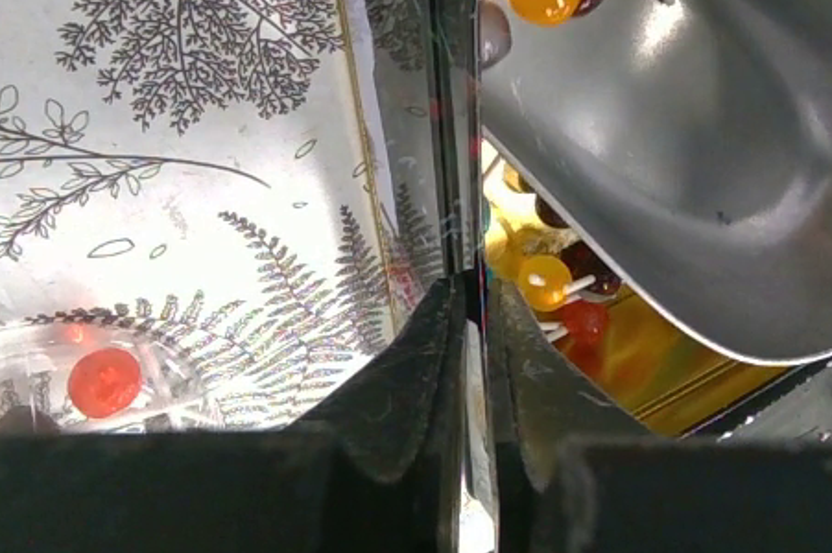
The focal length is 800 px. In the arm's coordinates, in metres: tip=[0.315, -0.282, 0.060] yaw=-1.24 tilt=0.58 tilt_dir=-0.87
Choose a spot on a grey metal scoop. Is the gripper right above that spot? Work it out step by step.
Grey metal scoop: at (731, 126)
Spot straight below the gripper: (374, 170)
Error right in the image ≈ 0.082 m
Error up in the image ≈ 0.001 m
Image right, in the arm's axes = (cos(yaw), sin(yaw)) = (cos(-1.24), sin(-1.24)) = (0.325, -0.946)
Image up, in the arm's axes = (-sin(yaw), cos(yaw)) = (0.946, 0.325)
Move = error right * image right + error up * image up = 0.082 * (0.325, -0.946) + 0.001 * (0.946, 0.325) = (0.028, -0.077) m
New position = tip + move = (0.315, -0.282) + (0.028, -0.077) = (0.343, -0.359) m
Length of the move = sqrt(0.028^2 + (-0.077)^2) = 0.082 m
Lined up (within 0.02 m)? 0.082 >= 0.02, so no
